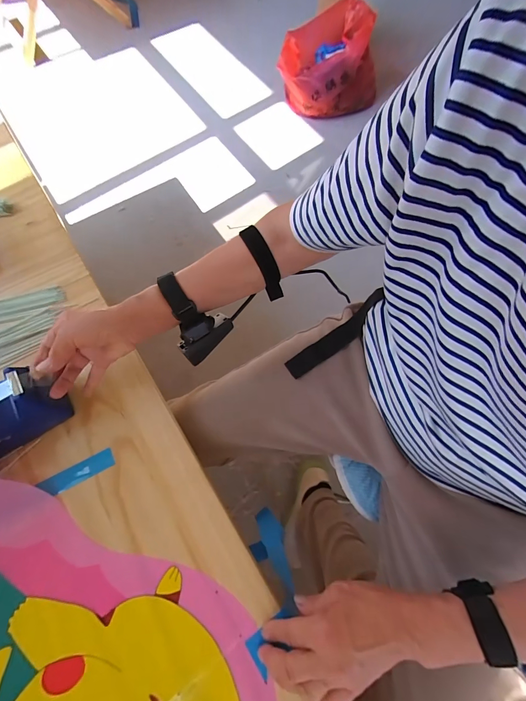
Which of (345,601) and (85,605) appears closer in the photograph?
(345,601)

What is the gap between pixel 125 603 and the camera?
0.386 metres

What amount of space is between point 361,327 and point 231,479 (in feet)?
2.171

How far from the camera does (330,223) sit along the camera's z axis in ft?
0.918

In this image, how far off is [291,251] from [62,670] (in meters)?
0.526

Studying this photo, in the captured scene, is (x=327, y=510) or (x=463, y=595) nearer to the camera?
(x=463, y=595)

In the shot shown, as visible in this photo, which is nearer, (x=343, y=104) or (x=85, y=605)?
(x=85, y=605)

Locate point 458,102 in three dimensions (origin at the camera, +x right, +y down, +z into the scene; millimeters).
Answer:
(103, -130, 161)

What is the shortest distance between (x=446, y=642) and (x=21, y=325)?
0.641 metres

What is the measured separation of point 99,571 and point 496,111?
0.552 m

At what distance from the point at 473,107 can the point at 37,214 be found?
0.647 m

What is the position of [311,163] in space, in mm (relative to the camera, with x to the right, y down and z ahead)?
(198, -766, 1261)

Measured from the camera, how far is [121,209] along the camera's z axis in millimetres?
1211

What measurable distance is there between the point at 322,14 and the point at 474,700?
71.22 inches

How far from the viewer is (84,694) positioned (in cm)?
35.8

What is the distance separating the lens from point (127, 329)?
36.6cm

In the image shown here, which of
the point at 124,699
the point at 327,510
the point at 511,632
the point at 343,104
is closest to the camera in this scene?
the point at 511,632

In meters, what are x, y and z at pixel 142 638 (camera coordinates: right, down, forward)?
(-0.136, 0.322, 0.374)

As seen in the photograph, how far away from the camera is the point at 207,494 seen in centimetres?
42.5

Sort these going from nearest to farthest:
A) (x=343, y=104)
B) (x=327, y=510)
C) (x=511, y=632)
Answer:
(x=511, y=632), (x=327, y=510), (x=343, y=104)

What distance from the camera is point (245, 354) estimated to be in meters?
1.037

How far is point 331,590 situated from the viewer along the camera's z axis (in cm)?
35.9

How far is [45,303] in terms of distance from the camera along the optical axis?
1.615 ft
